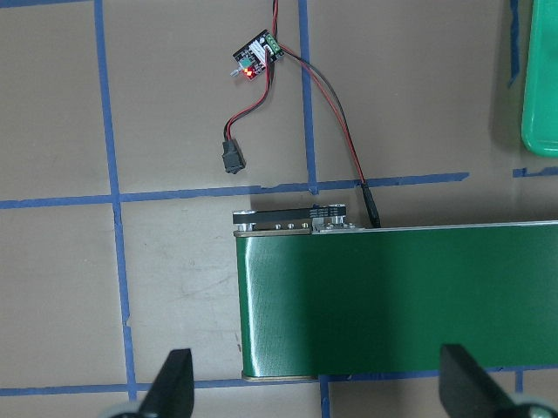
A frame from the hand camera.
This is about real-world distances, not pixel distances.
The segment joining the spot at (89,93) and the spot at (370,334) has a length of 422 mm.
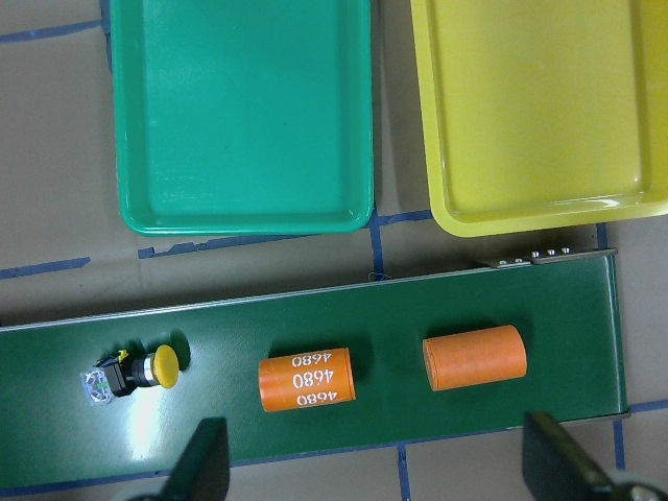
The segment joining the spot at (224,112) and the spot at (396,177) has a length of 189 mm.
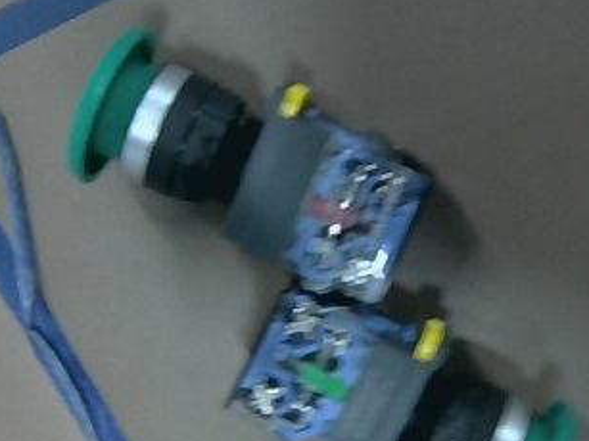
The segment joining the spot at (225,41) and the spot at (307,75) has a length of 22 mm.
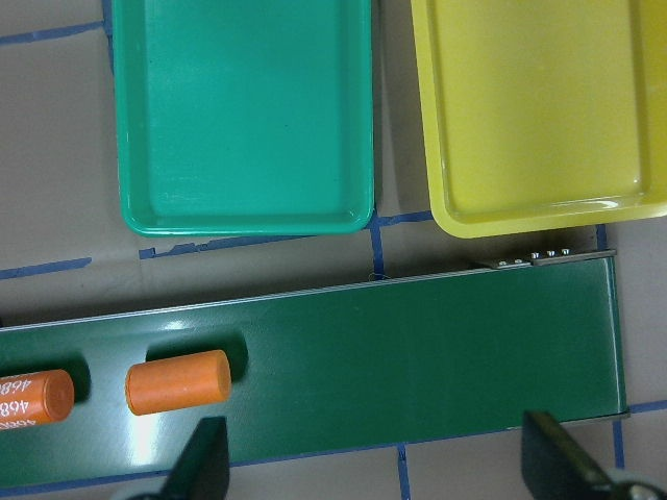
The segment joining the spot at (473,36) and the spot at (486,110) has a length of 76 mm.
